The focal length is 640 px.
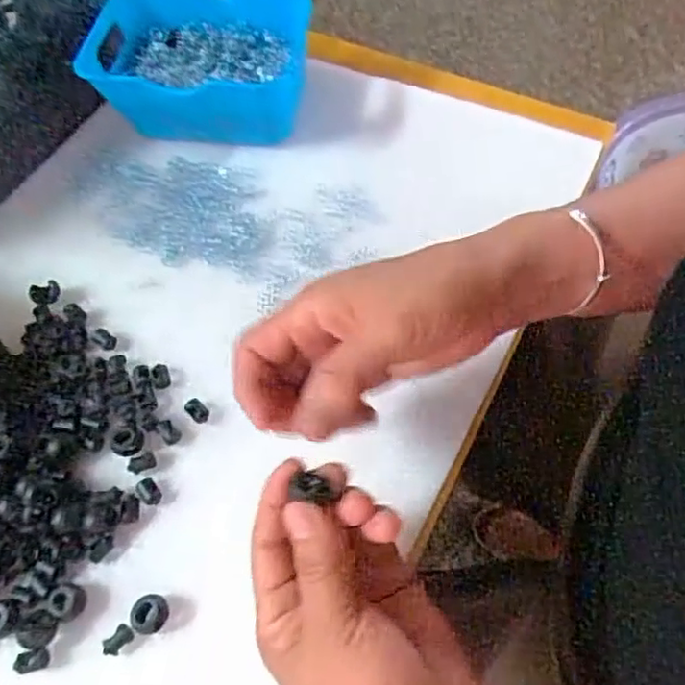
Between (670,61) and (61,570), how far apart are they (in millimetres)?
1311

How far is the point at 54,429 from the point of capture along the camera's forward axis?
0.38 metres

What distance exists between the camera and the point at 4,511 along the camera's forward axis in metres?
0.36

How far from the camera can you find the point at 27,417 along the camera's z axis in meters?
0.38

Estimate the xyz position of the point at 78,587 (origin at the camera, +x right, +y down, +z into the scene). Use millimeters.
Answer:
(-134, 125, 345)

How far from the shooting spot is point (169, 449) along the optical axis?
1.242 feet

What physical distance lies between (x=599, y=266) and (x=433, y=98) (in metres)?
0.23

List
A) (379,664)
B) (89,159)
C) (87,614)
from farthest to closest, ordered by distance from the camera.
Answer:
(89,159) → (87,614) → (379,664)

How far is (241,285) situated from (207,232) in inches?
1.99

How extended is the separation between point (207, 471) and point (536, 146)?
0.31 meters

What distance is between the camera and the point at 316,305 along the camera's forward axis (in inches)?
11.27

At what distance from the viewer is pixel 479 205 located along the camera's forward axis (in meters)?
0.45

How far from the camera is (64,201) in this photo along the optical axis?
18.72 inches

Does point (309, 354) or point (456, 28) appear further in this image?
point (456, 28)

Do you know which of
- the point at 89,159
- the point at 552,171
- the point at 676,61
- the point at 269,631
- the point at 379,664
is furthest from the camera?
the point at 676,61

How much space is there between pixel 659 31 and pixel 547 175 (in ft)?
3.37

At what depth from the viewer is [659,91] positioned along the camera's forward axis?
1.18 meters

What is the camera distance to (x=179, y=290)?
1.407 feet

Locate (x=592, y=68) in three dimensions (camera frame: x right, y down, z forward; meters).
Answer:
(0.490, -0.538, 1.192)

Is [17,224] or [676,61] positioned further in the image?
[676,61]

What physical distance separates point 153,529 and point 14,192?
0.902ft

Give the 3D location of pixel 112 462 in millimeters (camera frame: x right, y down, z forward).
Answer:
(-127, 67, 373)

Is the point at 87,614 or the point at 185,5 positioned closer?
the point at 87,614
